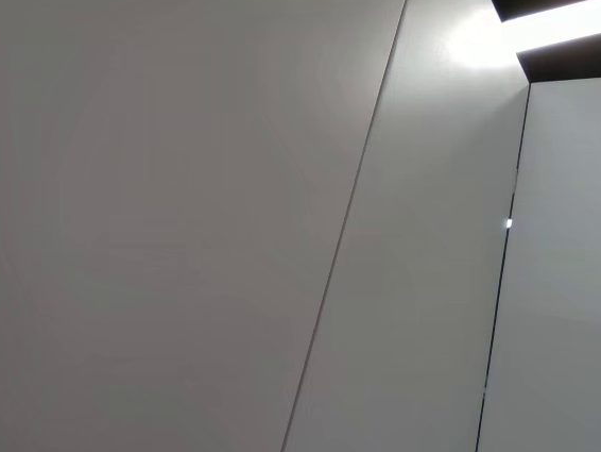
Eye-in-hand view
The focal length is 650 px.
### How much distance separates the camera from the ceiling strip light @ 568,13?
I'd say 2.171 metres.

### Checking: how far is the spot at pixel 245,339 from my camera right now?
Roughly 0.492 metres.

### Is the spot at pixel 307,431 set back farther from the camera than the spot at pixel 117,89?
Yes

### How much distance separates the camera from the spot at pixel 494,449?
It's 0.875 metres away.

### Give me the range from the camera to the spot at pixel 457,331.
About 0.832 metres.

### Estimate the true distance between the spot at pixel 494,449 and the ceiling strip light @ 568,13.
I'd say 1.758 metres.

